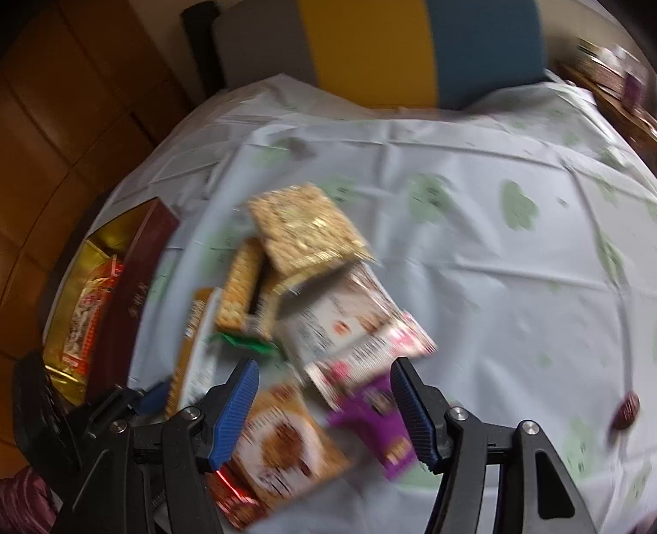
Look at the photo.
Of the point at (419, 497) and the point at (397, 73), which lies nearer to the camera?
point at (419, 497)
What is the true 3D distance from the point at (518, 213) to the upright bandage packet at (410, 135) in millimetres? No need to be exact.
not in frame
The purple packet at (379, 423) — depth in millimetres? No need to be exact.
121
